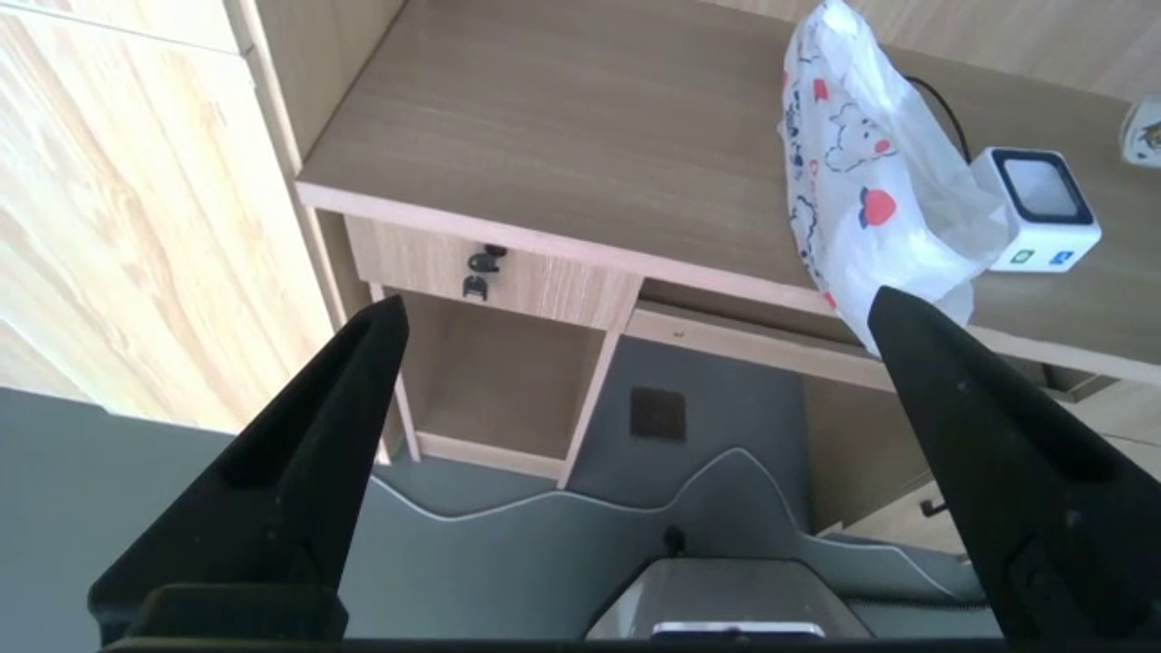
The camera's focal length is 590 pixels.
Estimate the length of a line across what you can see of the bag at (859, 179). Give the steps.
True span: about 27.3 cm
Edges: (784, 80), (966, 318)
Span in pixels = sqrt((966 - 784)^2 + (318 - 80)^2) = 300 px
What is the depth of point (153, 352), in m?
0.778
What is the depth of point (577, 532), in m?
1.077
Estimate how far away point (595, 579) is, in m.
1.039
